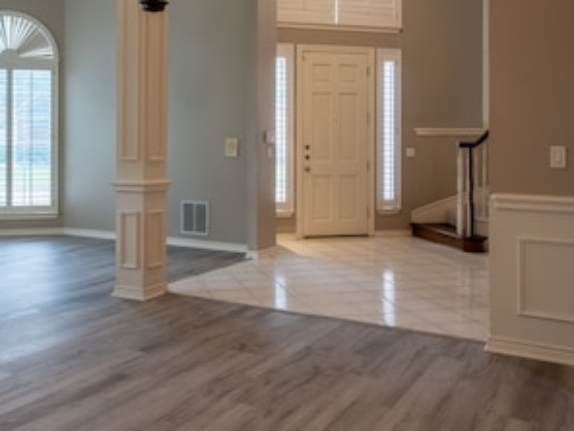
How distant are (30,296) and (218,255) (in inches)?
89.3

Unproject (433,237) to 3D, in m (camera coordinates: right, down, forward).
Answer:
(1.77, 0.24, 7.77)

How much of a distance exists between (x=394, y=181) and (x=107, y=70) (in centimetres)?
400

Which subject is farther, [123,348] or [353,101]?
[353,101]

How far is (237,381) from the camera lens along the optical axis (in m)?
3.26

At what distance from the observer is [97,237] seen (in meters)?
8.03

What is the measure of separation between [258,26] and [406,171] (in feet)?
9.37

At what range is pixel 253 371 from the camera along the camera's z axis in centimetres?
340

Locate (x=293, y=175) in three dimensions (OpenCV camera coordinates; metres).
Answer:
(0.07, -0.51, 7.70)

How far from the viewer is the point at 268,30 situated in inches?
264

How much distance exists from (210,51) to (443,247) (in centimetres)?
352

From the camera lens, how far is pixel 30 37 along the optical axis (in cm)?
798

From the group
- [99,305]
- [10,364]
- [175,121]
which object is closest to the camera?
[10,364]

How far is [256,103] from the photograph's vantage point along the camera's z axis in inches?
261

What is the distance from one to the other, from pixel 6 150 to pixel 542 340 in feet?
22.8

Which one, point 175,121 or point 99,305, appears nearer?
point 99,305

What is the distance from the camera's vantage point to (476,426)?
2820 mm

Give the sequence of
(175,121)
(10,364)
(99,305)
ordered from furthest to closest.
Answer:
(175,121), (99,305), (10,364)

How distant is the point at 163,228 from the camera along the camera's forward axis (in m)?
4.94

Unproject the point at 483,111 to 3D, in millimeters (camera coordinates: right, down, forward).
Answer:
(2621, -1415, 8380)

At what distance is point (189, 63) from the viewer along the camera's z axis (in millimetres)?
7022

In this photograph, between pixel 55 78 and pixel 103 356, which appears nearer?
pixel 103 356

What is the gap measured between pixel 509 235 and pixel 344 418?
1.55 metres
